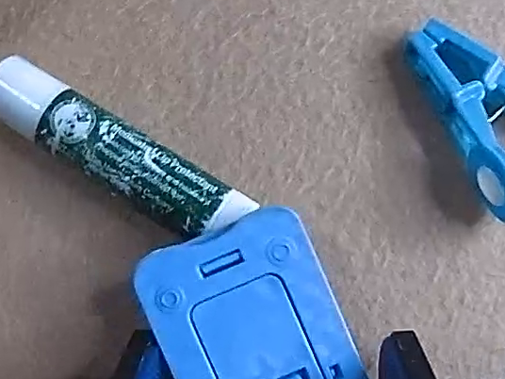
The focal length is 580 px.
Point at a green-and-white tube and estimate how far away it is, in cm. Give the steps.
Pixel: (35, 105)
Edge pixels: (98, 180), (132, 126)
Apparent span = √((132 − 98)² + (180 − 126)²) = 64 px
True span ≈ 1.4 cm
Depth = focal length × true span / apparent span = 580 × 1.4 / 64 = 12.7 cm
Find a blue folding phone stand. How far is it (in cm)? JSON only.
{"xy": [245, 317], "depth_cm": 11.2}
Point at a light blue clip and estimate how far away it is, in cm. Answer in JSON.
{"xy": [464, 79], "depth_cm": 13.8}
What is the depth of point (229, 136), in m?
0.139
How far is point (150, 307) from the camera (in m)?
0.111
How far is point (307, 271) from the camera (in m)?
0.114
